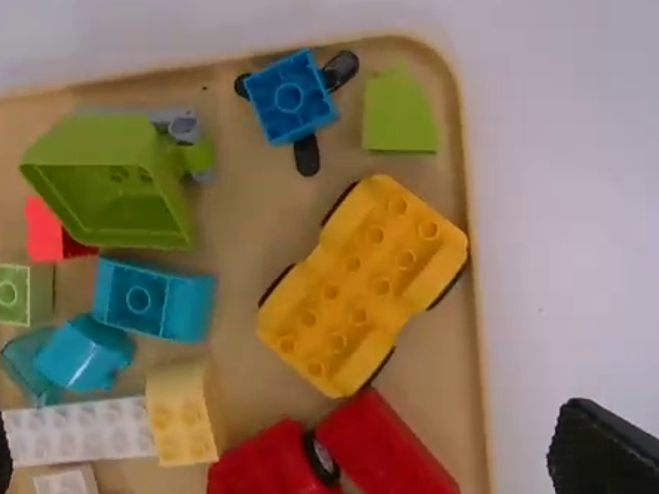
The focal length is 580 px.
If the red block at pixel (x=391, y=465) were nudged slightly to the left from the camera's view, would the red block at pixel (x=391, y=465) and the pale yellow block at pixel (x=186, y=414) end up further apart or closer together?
closer together

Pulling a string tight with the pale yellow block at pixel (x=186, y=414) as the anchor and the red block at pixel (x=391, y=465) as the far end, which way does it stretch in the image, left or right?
right

